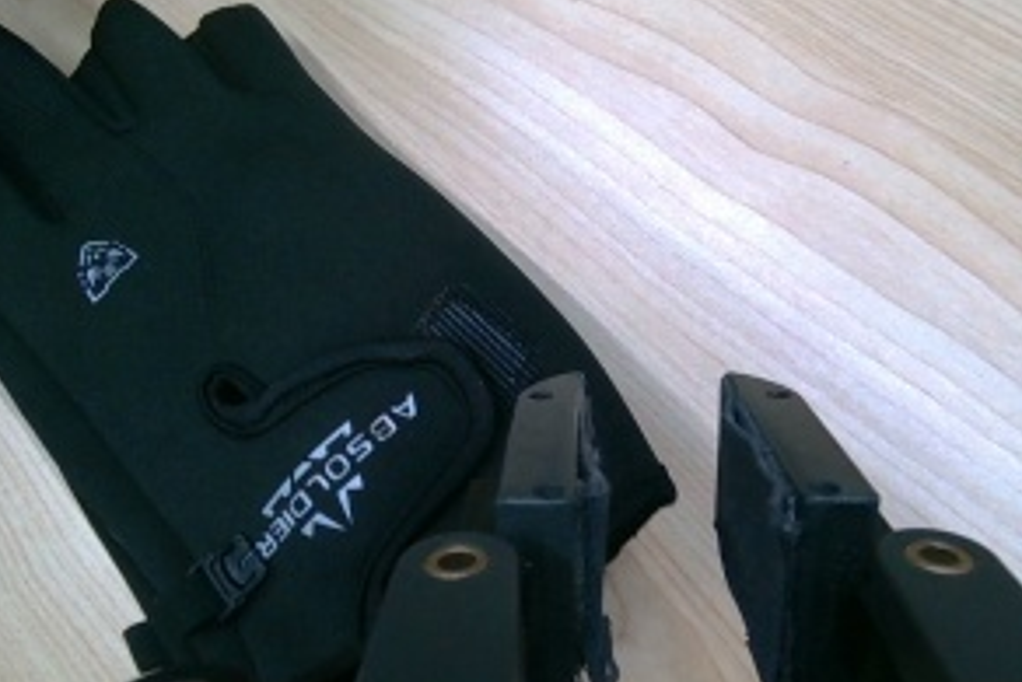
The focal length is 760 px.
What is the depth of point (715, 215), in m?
0.191
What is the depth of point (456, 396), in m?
0.142
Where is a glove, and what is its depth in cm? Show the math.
Location: (264, 337)
Edge pixels: (23, 407), (418, 181)
Size in the image = √((418 - 23)² + (407 - 181)²) = 455 px
True size ≈ 10.0 cm
Distance = focal length · true size / size in the image = 760 · 10.0 / 455 = 16.7 cm
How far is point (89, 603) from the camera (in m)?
0.171
